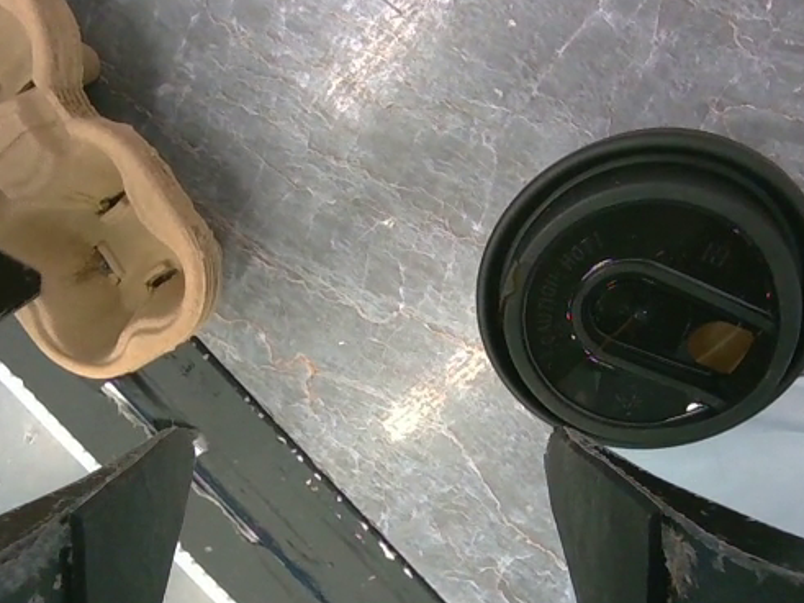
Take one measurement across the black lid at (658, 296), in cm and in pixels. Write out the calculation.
Real size ≈ 8.1 cm
Edges: (585, 150), (724, 428)
Apparent size = √((724 - 585)² + (428 - 150)²) = 311 px
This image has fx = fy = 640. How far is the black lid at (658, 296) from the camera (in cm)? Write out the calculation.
Distance from the camera = focal length · real size / apparent size = 640 · 8.1 / 311 = 16.7 cm
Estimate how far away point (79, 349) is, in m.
0.307
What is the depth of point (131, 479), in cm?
11.3
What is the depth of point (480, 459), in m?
0.328
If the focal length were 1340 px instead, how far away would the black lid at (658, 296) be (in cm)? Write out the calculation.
Distance from the camera = focal length · real size / apparent size = 1340 · 8.1 / 311 = 34.9 cm
